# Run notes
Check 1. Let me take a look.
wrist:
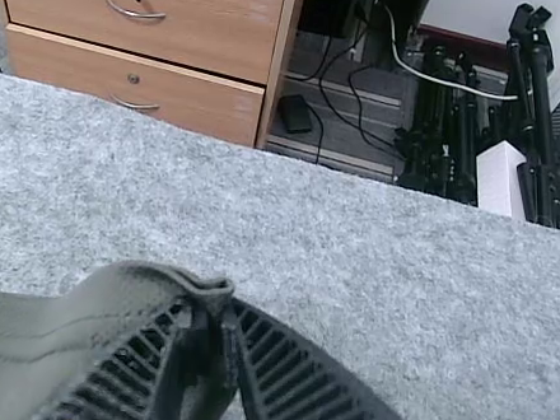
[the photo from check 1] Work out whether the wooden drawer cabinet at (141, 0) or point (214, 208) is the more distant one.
wooden drawer cabinet at (141, 0)

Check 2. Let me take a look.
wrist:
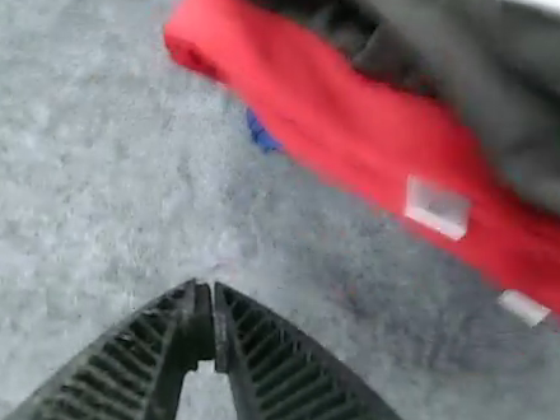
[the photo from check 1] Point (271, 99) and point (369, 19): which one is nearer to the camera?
point (271, 99)

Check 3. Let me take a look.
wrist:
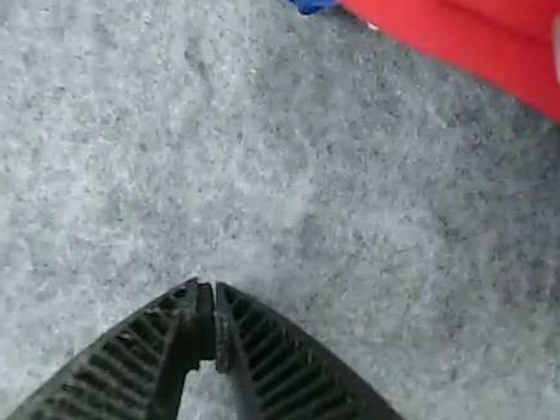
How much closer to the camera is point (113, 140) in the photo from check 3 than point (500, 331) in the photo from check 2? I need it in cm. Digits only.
4.3

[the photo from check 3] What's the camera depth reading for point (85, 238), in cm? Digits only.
16.4

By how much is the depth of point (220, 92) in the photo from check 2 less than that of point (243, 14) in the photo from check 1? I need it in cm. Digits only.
63.9

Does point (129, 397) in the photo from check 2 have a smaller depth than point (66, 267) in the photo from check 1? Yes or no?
Yes

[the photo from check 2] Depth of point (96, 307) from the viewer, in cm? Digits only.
19.9

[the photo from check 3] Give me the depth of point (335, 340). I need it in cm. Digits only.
16.9

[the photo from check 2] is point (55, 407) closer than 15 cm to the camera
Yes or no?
Yes

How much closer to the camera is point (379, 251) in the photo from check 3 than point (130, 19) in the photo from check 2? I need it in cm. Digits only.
5.0

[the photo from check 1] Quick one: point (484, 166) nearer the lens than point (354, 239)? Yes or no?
No

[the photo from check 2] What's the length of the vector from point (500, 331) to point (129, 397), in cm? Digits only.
15.6

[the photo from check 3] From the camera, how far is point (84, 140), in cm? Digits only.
16.6

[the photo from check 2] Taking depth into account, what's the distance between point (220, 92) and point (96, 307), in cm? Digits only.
9.3

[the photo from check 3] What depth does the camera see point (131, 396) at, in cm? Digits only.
9.5

